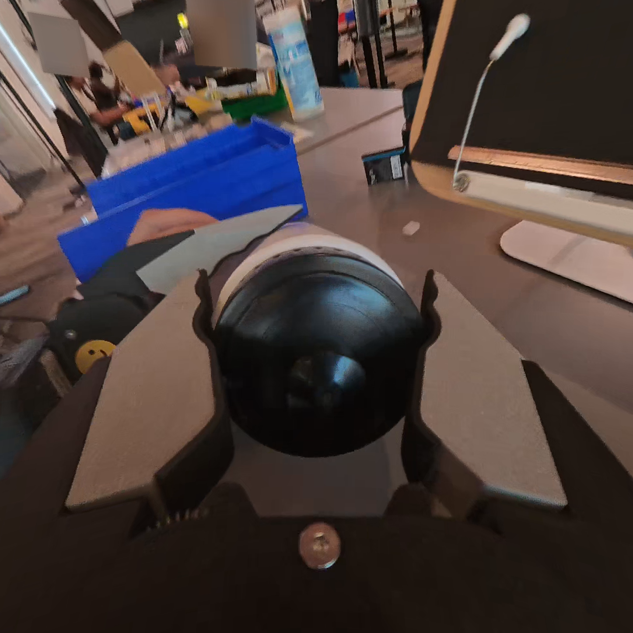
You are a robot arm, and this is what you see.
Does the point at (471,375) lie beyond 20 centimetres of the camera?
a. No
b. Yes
a

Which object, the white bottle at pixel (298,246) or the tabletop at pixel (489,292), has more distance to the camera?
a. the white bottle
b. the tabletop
b

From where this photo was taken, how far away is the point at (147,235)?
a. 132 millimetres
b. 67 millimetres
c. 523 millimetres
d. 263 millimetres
d

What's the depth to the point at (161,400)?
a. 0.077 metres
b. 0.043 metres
a

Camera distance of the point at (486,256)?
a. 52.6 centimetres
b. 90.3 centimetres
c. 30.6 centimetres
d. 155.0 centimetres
c

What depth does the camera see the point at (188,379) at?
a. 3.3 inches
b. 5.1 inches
a

